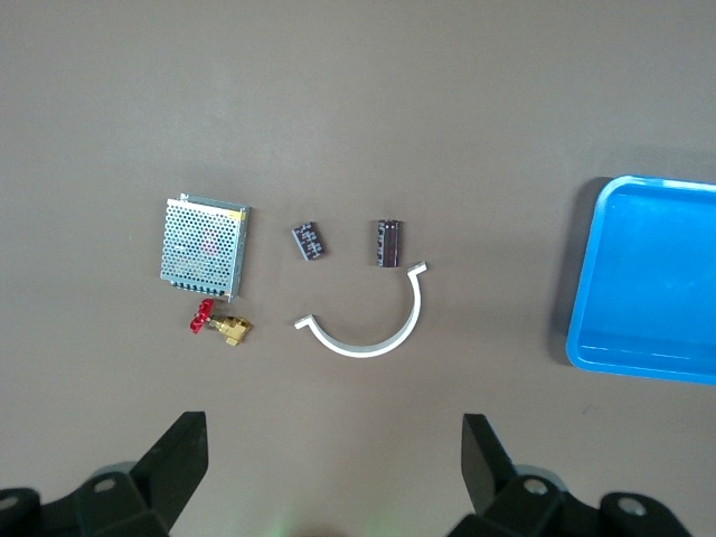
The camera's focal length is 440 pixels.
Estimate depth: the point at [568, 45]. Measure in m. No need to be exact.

Somewhere near 0.54 m.

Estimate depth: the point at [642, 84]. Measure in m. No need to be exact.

Somewhere near 0.55 m.

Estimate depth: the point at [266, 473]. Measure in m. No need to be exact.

Somewhere near 0.68 m.

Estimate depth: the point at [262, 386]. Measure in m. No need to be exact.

Somewhere near 0.65 m.

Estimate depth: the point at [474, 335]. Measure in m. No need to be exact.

Somewhere near 0.62 m.

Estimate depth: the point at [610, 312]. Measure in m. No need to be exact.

Somewhere near 0.61 m.

